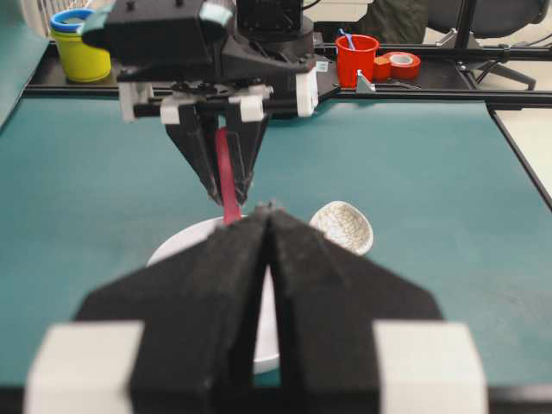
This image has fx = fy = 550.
- dist the spot at pixel [30, 268] to the spot at pixel [14, 90]? I need it in centimeters.
- The distance is about 33.9 cm.
- Tell me: the spot at pixel [391, 88] or the spot at pixel [30, 268], which is nearer the camera?
- The spot at pixel [30, 268] is closer.
- Give an estimate of the distance between the spot at pixel [448, 392] and the spot at pixel [132, 361]. I need it in centimeters.
- Around 3.3 cm.
- Camera distance of the spot at pixel [14, 90]? I need it in centimeters.
- That's 73.7 cm.
- whats closer to the camera the spot at pixel [21, 254] or the spot at pixel [429, 99]
- Should be the spot at pixel [21, 254].
- What's the z-distance of the spot at pixel [132, 361] from the camera? I need it in centimeters.
- Somewhere near 5.8 cm.
- What's the depth to the spot at pixel [448, 392]? I need it in centimeters.
- I'd say 5.6 cm.
